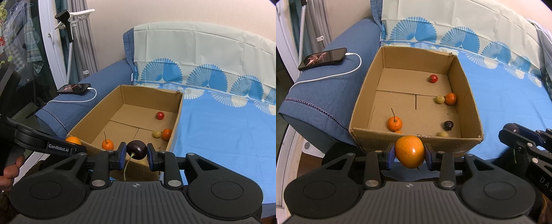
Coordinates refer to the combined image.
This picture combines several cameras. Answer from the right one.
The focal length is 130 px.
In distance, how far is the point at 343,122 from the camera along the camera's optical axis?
0.286 m

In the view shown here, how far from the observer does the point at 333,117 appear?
0.824 ft

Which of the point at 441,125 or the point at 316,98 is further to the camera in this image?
the point at 441,125

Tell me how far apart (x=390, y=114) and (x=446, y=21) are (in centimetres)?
62.7

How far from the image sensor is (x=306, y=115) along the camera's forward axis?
20.3cm

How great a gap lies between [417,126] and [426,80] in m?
0.201

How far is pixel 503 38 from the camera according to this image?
0.586 m

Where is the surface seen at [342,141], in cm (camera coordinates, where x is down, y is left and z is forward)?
(6.1, 15.9, 26.3)

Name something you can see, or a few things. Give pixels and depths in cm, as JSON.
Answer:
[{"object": "box", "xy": [365, 96], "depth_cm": 31.4}, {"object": "armrest", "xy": [327, 86], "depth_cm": 25.9}]

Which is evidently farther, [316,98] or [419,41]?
[419,41]

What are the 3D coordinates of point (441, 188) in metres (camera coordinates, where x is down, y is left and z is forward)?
(0.038, -0.016, 0.057)

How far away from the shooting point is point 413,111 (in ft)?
1.279

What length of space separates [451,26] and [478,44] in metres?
0.223

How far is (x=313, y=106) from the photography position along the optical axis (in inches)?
8.61

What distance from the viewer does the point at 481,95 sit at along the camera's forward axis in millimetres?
495

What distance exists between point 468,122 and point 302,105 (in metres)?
0.407

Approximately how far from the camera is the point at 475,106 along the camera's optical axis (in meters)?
0.286
